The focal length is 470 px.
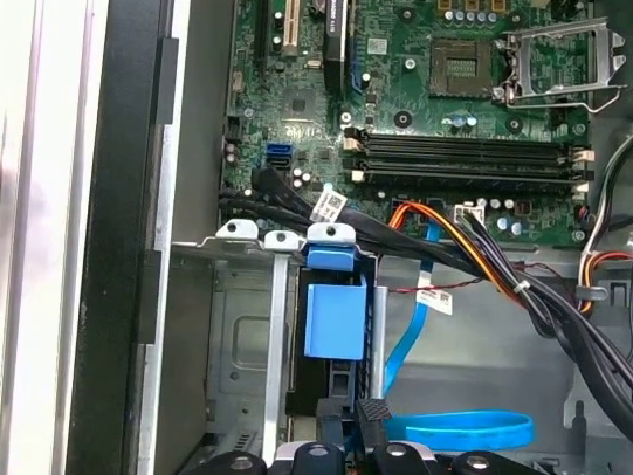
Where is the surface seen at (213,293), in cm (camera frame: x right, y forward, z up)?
(-7.1, 32.1, -3.8)

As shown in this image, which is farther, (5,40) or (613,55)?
(5,40)

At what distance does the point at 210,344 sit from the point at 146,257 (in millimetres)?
175

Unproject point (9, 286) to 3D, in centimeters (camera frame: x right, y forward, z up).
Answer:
(-22.2, 33.4, -3.5)

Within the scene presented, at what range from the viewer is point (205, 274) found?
11.80 inches

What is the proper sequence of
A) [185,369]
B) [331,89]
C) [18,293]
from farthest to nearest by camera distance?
[18,293], [331,89], [185,369]

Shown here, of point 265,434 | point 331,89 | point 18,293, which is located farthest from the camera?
point 18,293

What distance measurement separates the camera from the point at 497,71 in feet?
1.032

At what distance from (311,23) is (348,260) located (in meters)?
0.220

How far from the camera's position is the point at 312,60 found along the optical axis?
0.319 meters

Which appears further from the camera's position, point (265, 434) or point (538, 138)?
point (538, 138)

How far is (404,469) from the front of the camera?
0.343 feet

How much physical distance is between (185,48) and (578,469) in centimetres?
33.9

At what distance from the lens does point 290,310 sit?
0.172m

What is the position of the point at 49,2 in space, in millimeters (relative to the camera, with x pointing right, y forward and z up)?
(-203, 352, 178)

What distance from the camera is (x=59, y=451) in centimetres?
32.3

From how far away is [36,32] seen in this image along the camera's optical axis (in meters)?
0.349

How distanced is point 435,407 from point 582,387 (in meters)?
0.095

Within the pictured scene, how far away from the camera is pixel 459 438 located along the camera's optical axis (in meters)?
0.169

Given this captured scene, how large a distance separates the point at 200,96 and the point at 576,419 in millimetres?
274

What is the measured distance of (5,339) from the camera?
1.082ft

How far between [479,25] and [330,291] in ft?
0.814

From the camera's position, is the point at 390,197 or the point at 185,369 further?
the point at 390,197
